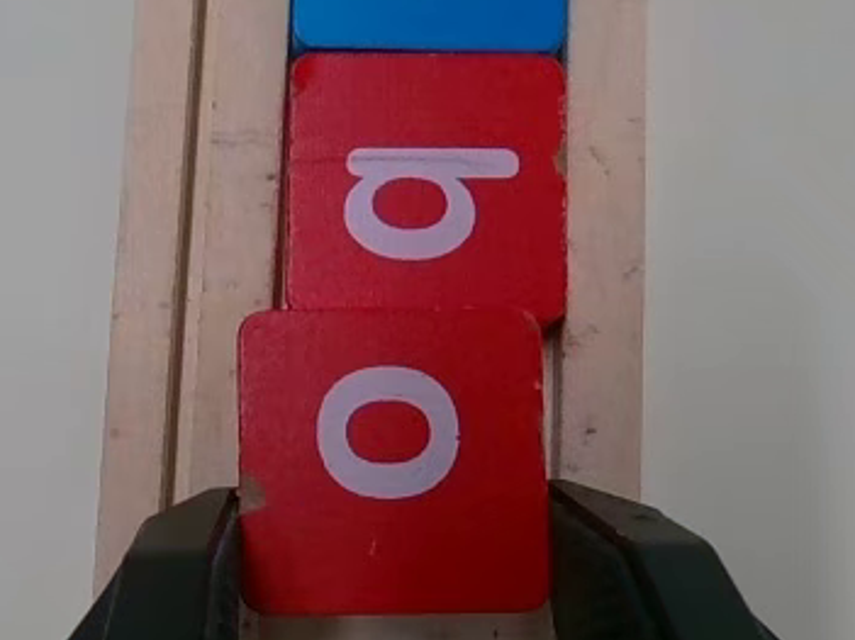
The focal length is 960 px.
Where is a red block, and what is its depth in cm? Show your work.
Position in the image: (393, 487)
Edges: (239, 464), (541, 460)
Size in the image = √((541 - 239)² + (464 - 460)²) = 302 px
True size ≈ 2.9 cm
Distance = focal length · true size / size in the image = 960 · 2.9 / 302 = 9.2 cm
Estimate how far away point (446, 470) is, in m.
0.091
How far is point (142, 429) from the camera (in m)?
0.110
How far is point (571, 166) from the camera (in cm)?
11.1
